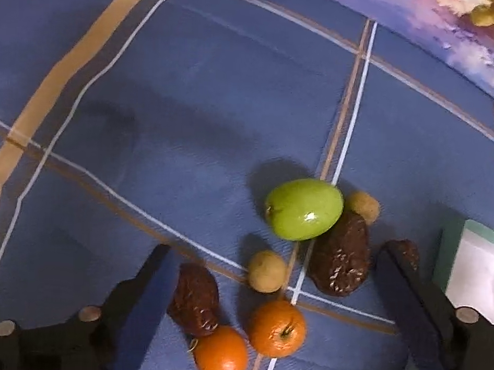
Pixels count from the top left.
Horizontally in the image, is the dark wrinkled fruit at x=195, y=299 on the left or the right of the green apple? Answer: left
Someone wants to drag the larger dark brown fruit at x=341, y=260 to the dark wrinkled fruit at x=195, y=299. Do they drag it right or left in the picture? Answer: left
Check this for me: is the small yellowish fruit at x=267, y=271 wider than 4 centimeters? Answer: No
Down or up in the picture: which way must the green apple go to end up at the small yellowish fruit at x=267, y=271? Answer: down
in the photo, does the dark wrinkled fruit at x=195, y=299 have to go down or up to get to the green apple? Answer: up
